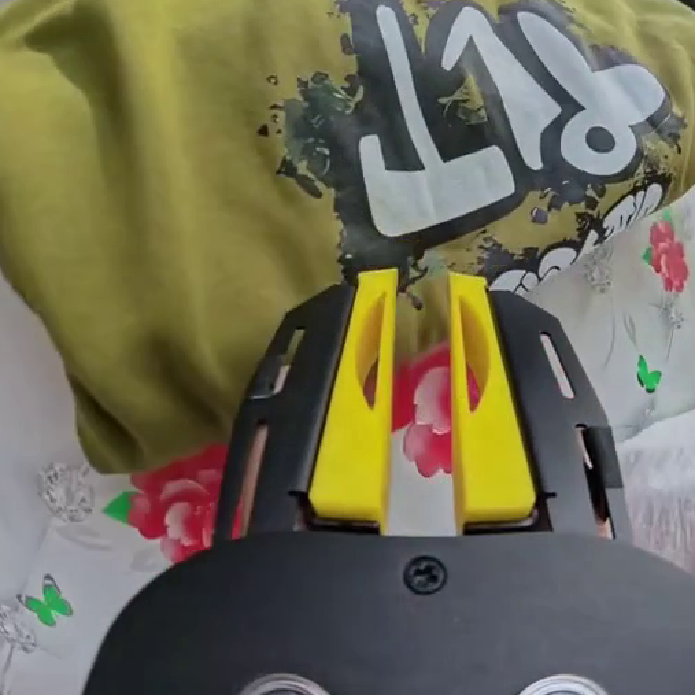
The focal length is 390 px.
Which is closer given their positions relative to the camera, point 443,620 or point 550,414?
point 443,620

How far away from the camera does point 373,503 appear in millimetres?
68

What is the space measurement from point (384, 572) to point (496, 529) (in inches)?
0.94

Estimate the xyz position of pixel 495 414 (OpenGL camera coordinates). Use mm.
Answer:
(30, -15, -77)

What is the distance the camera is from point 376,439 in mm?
77

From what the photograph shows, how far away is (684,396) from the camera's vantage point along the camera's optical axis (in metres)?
0.276

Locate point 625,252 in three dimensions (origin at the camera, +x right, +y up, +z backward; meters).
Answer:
(0.238, 0.075, -0.266)

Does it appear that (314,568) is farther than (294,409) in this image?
No

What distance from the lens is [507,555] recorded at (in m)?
0.051

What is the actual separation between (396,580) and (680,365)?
1.247ft

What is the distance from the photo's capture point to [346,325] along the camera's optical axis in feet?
0.332

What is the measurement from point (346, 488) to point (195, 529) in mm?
159

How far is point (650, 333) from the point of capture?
267mm

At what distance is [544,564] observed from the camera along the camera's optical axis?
1.92 inches

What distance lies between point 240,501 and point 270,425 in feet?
0.056

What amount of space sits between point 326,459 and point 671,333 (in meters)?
0.363

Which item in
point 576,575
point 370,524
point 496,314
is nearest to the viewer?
point 576,575

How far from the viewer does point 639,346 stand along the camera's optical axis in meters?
0.261

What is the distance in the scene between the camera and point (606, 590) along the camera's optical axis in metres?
0.043

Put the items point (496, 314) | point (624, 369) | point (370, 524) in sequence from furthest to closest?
point (624, 369)
point (496, 314)
point (370, 524)

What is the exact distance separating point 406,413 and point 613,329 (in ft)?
0.598

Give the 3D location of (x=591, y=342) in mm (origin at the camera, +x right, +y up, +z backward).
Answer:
(177, -1, -246)
